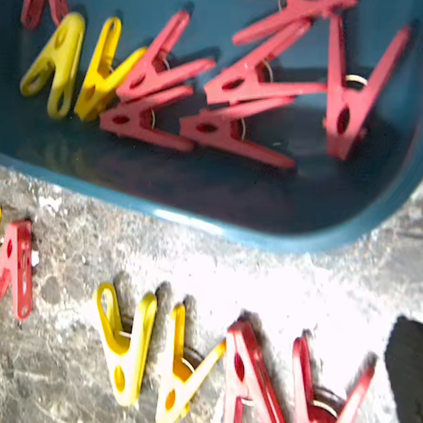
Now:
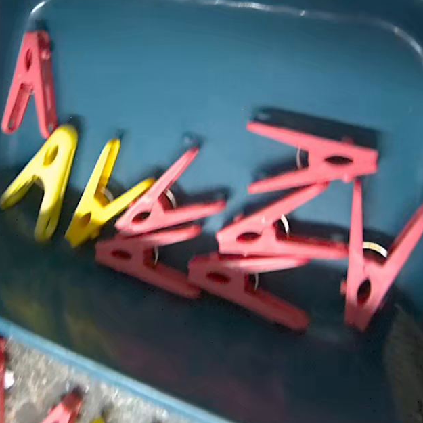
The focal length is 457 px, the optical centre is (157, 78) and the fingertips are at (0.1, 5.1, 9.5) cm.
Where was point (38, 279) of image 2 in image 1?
[53, 144]
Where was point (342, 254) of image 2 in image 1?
[323, 87]
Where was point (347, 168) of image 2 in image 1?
[323, 0]
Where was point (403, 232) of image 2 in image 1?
[382, 59]
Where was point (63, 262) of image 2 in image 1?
[74, 132]
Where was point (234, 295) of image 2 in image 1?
[223, 143]
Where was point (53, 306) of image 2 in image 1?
[67, 161]
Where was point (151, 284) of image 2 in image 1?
[149, 143]
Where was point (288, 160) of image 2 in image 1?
[271, 9]
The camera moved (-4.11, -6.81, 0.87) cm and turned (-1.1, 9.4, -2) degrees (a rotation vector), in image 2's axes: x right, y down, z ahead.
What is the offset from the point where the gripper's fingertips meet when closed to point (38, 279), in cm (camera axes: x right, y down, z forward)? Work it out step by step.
Match in image 1: (53, 144)
Lens distortion: small
With the camera's turn undone = (53, 144) rotated by (1.1, -9.4, 2) degrees = (-32, 133)
Disparity in y = 133 - 279 = -146 px
Pixels from centre = 133 - 78 = 55 px
Depth = (focal length × move down - pixels from centre × move ahead) / disparity = (457 × (-6.81) - 55 × 0.87) / (-146) = (-3112.17 - 47.85) / (-146) = -3160.02 / (-146) = 21.6 cm
Right of the camera ≈ -5.6 cm
Down from the camera ≈ 8.9 cm
Offset = (right, down, depth) - fingertips = (-5.6, 8.9, 21.6) - (0.1, 5.1, 9.5) = (-5.7, 3.8, 12.1) cm
Between the fingers? no
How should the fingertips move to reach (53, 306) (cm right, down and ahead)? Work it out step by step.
Match in image 1: (67, 161)
Lens distortion: small
With the camera's turn undone = (67, 161) rotated by (1.1, -9.4, 2) degrees = (-17, 151)
Disparity in y = 151 - 306 = -155 px
Pixels from centre = 151 - 78 = 73 px
Depth = (focal length × move down - pixels from centre × move ahead) / disparity = (457 × (-6.81) - 73 × 0.87) / (-155) = (-3112.17 - 63.51) / (-155) = -3175.68 / (-155) = 20.5 cm
Right of the camera ≈ -4.7 cm
Down from the camera ≈ 9.5 cm
Offset = (right, down, depth) - fingertips = (-4.7, 9.5, 20.5) - (0.1, 5.1, 9.5) = (-4.8, 4.4, 11.0) cm
Between the fingers? no
